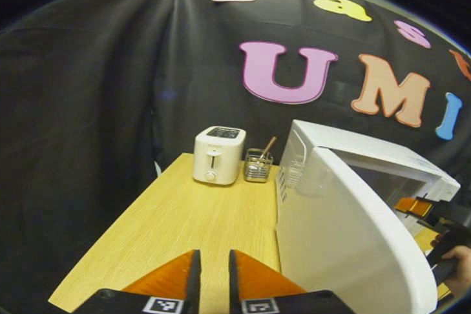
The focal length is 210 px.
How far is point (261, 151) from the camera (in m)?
0.643
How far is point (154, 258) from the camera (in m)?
0.307
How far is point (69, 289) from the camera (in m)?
0.205
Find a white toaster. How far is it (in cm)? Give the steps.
Position in the image: (219, 142)
Edge pixels: (193, 150), (241, 158)
Apparent span = sqrt((241 - 193)^2 + (158 - 150)^2) = 49 px
Physical span: about 12.5 cm
Distance from the camera = focal length * physical span / apparent span = 210 * 12.5 / 49 = 53.6 cm
